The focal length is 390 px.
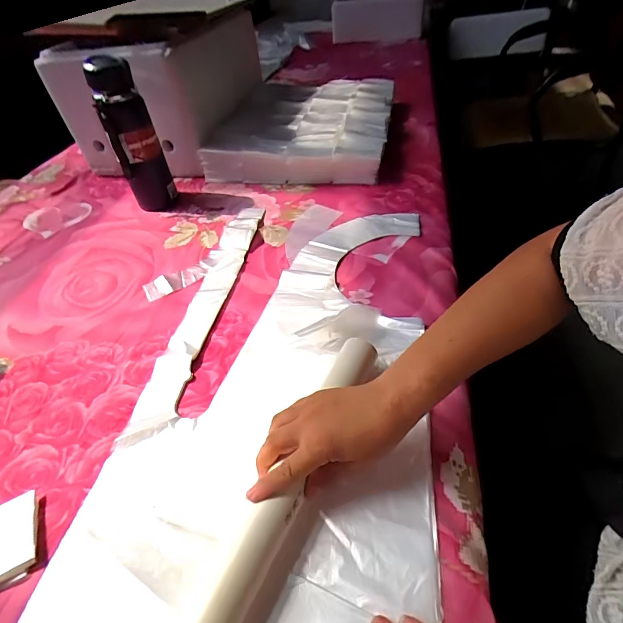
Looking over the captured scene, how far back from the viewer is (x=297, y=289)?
0.526 m

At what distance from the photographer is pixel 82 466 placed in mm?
376

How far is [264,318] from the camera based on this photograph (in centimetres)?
49.4

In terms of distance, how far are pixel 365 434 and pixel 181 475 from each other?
18.0 centimetres

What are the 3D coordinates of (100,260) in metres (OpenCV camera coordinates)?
(-0.332, -0.080, 0.607)

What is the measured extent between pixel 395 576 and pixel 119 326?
1.391 ft

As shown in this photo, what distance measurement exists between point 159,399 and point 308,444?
202mm

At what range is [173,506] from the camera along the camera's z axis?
33.1 cm

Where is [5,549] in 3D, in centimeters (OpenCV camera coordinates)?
(-25.3, 19.7, 32.0)

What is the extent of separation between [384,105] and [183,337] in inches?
26.89

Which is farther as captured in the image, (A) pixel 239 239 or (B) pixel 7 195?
(B) pixel 7 195

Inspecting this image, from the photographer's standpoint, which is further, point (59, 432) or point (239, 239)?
point (239, 239)

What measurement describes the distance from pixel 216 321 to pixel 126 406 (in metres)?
0.145

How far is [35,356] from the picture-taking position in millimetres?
481

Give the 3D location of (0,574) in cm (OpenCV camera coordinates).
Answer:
(-24.9, 21.0, 30.9)

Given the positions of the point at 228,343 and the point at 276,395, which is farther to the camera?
the point at 228,343

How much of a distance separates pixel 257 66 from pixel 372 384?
2.863 feet

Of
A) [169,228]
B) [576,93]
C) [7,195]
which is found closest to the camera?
[169,228]

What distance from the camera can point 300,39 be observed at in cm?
152.8

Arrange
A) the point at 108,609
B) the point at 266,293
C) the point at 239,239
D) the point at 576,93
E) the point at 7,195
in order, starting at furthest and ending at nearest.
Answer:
the point at 576,93 → the point at 7,195 → the point at 239,239 → the point at 266,293 → the point at 108,609

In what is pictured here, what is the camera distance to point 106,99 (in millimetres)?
577

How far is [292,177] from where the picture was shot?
734 mm

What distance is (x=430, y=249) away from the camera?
575 millimetres
